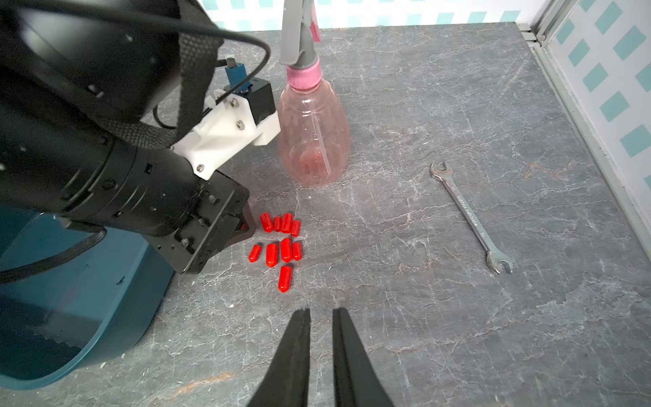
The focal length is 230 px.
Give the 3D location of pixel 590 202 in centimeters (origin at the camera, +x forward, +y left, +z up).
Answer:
(26.4, -31.3, -0.6)

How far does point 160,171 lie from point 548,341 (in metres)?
0.342

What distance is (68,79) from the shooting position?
0.289 ft

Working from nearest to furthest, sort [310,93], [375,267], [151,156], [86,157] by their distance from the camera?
[86,157] → [151,156] → [310,93] → [375,267]

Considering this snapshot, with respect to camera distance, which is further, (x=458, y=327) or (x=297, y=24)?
(x=458, y=327)

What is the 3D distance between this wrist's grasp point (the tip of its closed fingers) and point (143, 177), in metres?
0.124

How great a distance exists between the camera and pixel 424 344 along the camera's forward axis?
212 millimetres

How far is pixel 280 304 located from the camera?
9.31 inches

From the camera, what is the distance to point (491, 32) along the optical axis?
42.5 cm

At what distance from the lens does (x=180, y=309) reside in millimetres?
242

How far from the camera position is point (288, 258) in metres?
0.249

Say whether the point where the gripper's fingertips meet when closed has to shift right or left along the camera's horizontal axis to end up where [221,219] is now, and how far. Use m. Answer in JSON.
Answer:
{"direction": "left", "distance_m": 0.070}

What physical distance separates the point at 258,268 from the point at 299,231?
0.060 meters

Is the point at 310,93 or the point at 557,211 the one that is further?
the point at 557,211

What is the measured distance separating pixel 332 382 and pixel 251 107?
0.762 feet

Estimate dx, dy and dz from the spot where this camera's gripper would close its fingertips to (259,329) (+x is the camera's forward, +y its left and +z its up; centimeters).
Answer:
(13.2, 6.2, -7.2)

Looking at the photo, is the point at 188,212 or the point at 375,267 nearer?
the point at 188,212

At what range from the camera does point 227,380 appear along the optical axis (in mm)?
210

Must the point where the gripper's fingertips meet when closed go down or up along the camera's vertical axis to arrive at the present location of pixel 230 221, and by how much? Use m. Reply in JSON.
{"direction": "up", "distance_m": 0.034}

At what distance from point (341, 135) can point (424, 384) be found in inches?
9.12

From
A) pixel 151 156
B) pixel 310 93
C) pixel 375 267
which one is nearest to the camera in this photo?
pixel 151 156

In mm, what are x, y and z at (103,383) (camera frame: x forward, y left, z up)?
(216, 206, -166)

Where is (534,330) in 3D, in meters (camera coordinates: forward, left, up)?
(0.211, -0.199, -0.116)

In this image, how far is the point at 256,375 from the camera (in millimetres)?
211

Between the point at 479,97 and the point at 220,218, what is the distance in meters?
0.401

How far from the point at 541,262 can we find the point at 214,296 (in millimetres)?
347

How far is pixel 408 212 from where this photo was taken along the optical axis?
27.2cm
